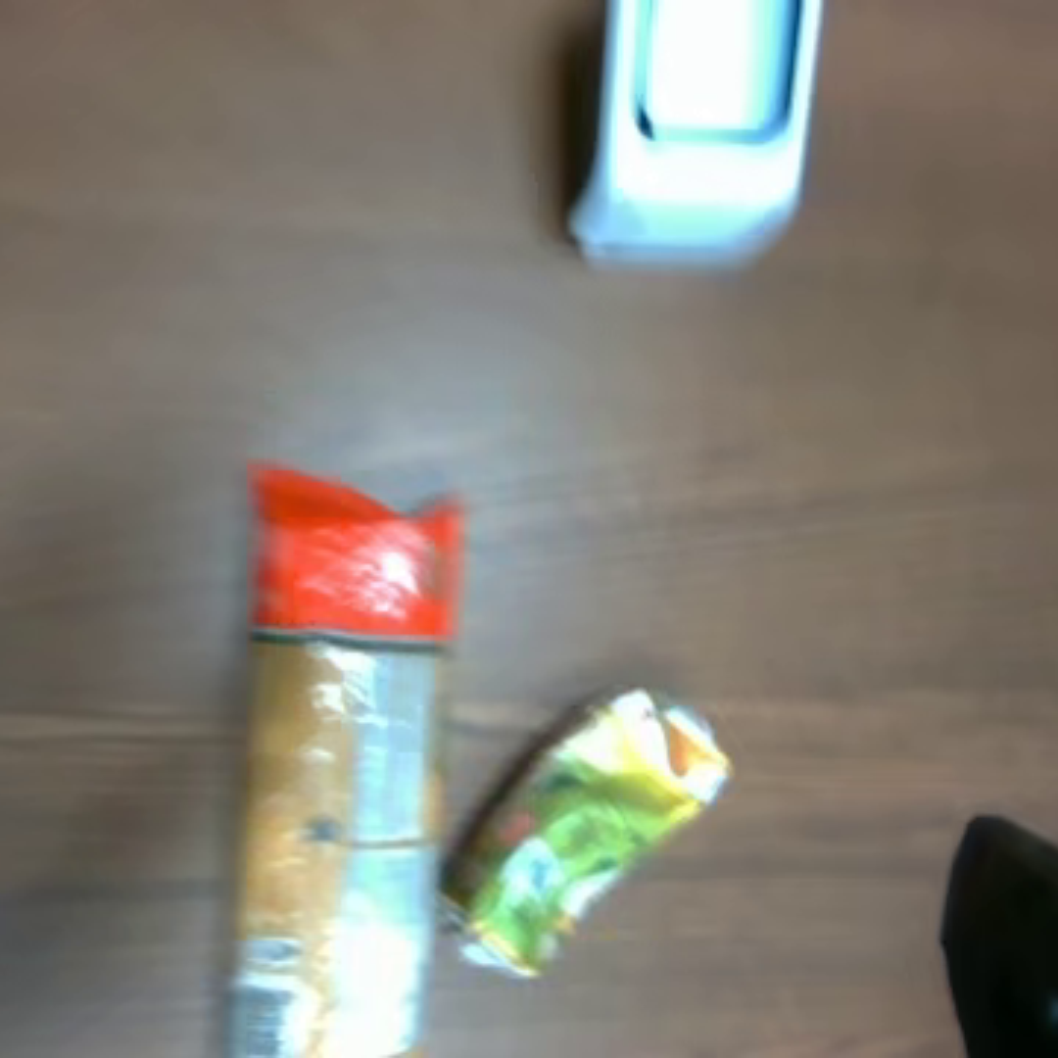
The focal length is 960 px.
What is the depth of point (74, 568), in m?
0.40
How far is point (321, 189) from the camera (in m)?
0.43
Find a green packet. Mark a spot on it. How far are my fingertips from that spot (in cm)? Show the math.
Where the fingertips would meet: at (429, 869), depth ≈ 9.5 cm
Green packet: at (621, 780), depth ≈ 40.0 cm
Forward = object depth − fingertip depth = 40.0 − 9.5 = 30.5 cm
Right of the fingertips ≈ 7.8 cm
Down from the fingertips ≈ 7.0 cm
Straight-line distance = √(forward² + right² + down²) = √(30.5² + 7.8² + 7.0²) = 32.3 cm
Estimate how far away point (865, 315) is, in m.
0.48
